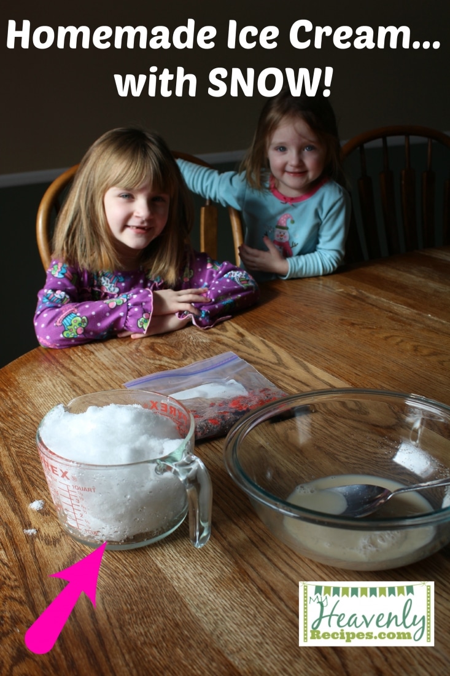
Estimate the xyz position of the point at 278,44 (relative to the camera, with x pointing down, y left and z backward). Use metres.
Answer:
(-1.13, -0.21, -2.44)

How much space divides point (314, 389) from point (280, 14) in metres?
2.02

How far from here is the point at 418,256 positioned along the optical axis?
1.45m

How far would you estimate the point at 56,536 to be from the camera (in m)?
0.59

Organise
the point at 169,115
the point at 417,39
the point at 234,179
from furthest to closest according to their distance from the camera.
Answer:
the point at 417,39 → the point at 169,115 → the point at 234,179

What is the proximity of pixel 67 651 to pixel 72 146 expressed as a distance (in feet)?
6.48

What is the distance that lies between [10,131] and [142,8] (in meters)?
0.61

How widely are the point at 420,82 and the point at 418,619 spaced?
9.12ft

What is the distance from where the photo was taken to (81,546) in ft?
1.90

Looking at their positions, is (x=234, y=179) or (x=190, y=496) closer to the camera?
(x=190, y=496)

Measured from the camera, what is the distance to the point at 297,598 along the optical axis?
1.70ft

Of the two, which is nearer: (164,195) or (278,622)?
(278,622)

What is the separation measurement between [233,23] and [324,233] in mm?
1216

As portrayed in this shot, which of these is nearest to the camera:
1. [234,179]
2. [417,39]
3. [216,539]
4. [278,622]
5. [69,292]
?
[278,622]

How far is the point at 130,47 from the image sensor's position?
2160 mm

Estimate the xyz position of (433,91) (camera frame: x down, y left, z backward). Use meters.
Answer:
(-1.11, -0.94, -2.86)

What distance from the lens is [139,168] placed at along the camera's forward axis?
1.20 m

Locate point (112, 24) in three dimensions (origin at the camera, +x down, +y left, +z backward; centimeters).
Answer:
(-104, 37, -211)

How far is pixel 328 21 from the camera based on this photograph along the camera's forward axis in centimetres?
254

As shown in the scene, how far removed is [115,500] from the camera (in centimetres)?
54

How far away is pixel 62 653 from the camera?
477 mm

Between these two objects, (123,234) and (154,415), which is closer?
(154,415)

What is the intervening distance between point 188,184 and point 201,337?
2.28 ft
